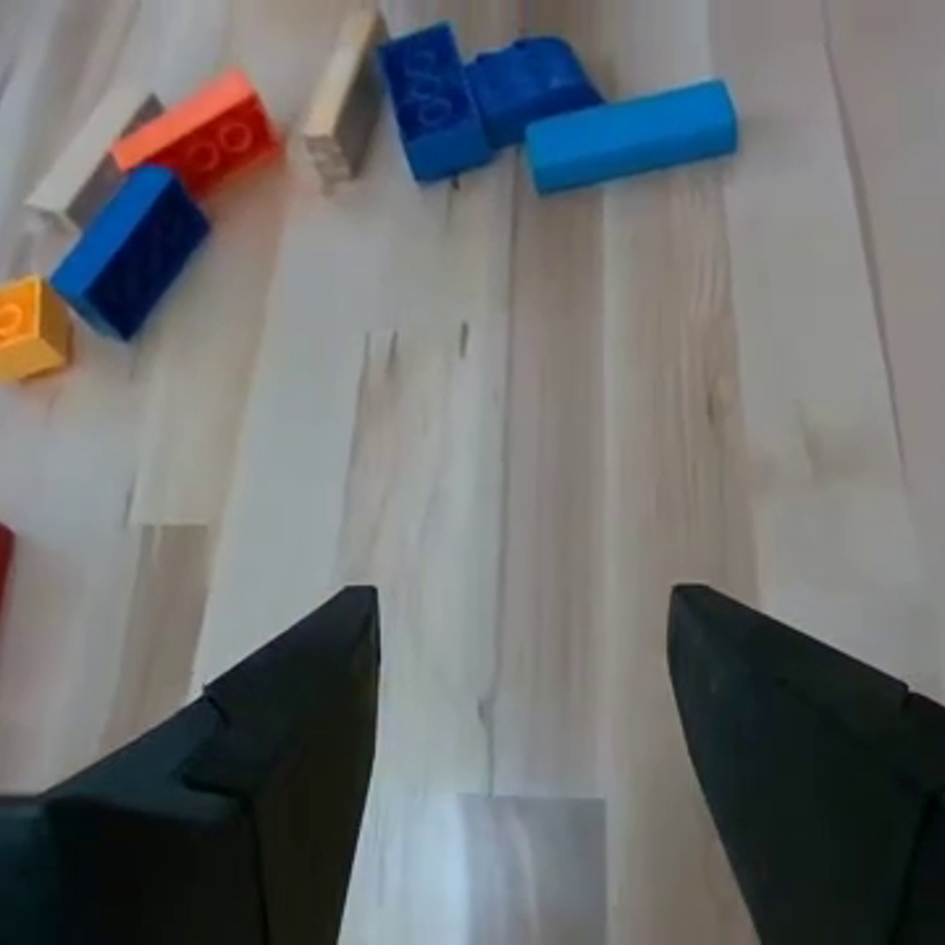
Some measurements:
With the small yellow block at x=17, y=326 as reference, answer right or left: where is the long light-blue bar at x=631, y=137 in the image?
Right
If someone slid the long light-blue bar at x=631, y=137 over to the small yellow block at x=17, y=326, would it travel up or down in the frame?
Down
